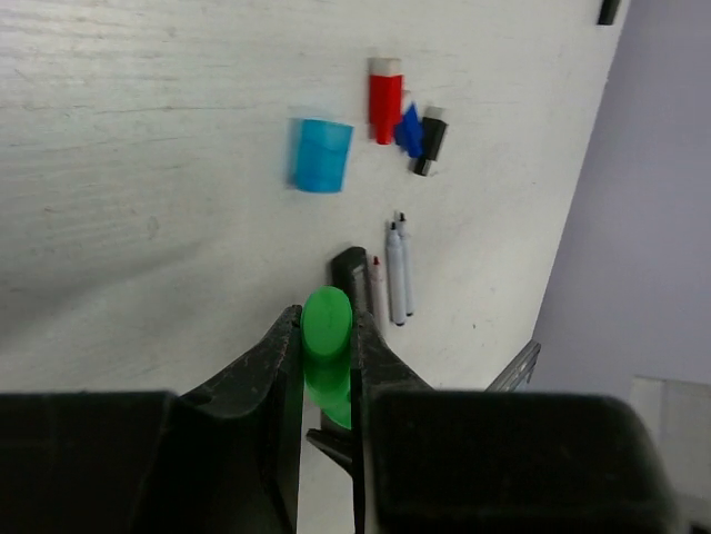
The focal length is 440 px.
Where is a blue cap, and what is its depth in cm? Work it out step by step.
Location: (324, 144)
Edges: (316, 192), (327, 121)
Size in the image = sqrt((327 - 316)^2 + (192 - 121)^2) = 72 px
Physical size: about 3.0 cm
Depth = focal length * physical size / size in the image = 440 * 3.0 / 72 = 18.3 cm
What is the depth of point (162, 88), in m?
0.141
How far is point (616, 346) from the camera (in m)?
0.696
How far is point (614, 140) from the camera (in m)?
0.596
